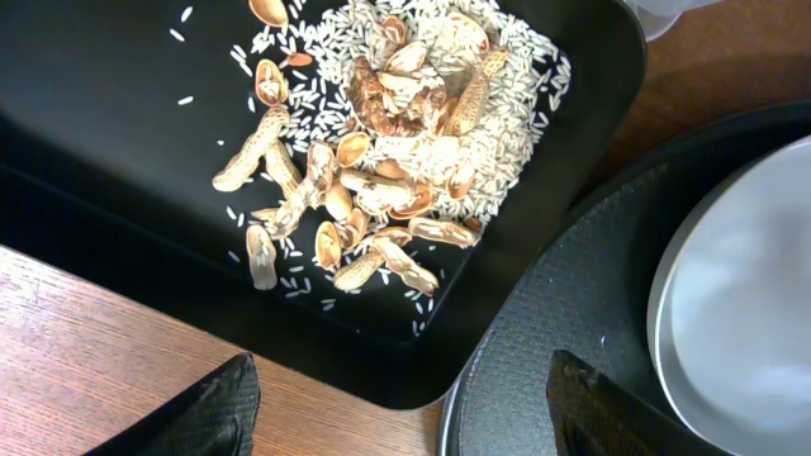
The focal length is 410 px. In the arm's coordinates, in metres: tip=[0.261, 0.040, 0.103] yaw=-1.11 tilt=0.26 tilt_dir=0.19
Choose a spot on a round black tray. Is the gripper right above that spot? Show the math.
Round black tray: at (570, 318)
Going straight down, the gripper lands at: (388, 254)
Gap right in the picture ≈ 0.099 m
Gap up in the picture ≈ -0.040 m
Picture right, in the arm's axes = (cos(yaw), sin(yaw)) = (cos(-1.11), sin(-1.11)) = (0.445, -0.896)
Picture up, in the arm's axes = (-sin(yaw), cos(yaw)) = (0.896, 0.445)
Move = gap right × picture right + gap up × picture up = 0.099 × (0.445, -0.896) + (-0.040) × (0.896, 0.445) = (0.008, -0.107) m
New position = tip + move = (0.261, 0.040) + (0.008, -0.107) = (0.269, -0.067) m
Length of the move = √(0.008² + (-0.107)²) = 0.107 m
Lined up (within 0.02 m)? 0.107 ≥ 0.02, so no
